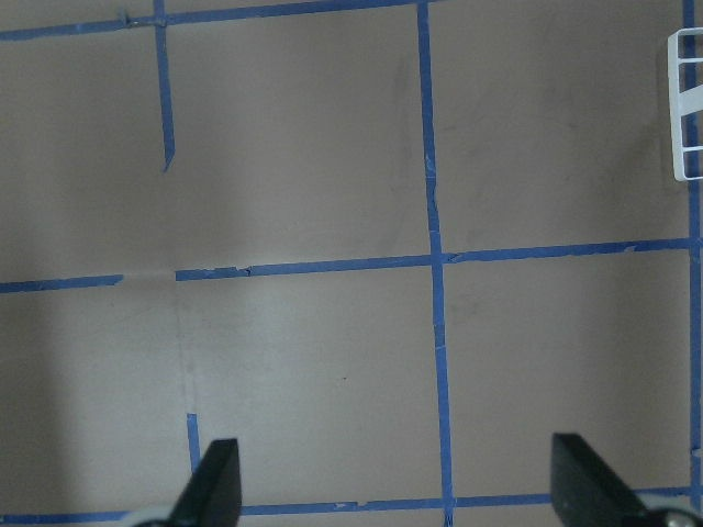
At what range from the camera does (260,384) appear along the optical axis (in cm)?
49.8

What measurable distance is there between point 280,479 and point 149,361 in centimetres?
17.3

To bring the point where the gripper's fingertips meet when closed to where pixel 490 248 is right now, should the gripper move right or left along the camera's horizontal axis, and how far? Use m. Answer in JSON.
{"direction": "right", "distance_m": 0.116}

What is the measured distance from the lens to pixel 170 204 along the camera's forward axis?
1.603 feet

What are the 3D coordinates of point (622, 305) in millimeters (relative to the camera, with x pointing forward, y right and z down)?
(477, 251, 39)

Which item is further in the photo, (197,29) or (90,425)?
(90,425)

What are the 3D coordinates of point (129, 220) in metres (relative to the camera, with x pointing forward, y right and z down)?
(0.491, -0.216, -0.042)

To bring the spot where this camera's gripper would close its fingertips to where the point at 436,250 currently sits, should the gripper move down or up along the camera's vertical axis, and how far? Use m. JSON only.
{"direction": "up", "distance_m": 0.070}

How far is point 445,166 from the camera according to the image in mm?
474

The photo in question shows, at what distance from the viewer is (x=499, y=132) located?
1.541ft

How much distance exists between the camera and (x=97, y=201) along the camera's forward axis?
19.33 inches

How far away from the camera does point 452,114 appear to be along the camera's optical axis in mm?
470

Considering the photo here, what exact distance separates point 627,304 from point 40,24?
61.3cm

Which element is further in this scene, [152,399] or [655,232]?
[152,399]

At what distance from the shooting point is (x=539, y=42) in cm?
46.2

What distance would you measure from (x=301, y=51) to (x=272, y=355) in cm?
28.8

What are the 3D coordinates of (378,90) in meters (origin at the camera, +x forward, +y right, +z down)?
(0.471, 0.023, -0.160)

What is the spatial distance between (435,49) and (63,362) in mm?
468

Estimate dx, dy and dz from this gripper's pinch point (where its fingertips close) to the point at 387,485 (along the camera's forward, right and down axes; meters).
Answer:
(0.340, 0.021, 0.160)

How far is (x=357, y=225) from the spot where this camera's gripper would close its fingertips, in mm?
335

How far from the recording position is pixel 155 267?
494 millimetres

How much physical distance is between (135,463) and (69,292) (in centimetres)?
18.3

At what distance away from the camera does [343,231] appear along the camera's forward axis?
483mm

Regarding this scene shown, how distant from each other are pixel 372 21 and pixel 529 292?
0.290 metres
